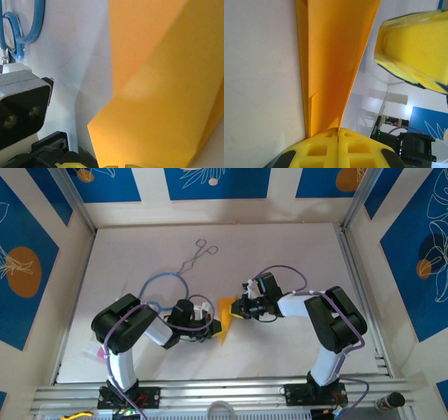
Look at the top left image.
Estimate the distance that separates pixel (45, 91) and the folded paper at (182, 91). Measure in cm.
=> ~9.3 centimeters.
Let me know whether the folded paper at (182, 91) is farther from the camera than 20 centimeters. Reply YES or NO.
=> NO.
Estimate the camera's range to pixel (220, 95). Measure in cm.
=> ~8.5 centimeters.
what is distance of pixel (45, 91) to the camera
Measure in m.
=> ~0.150 meters.
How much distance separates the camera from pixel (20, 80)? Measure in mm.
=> ~143 millimeters.
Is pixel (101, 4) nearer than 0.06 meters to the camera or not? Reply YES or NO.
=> NO.
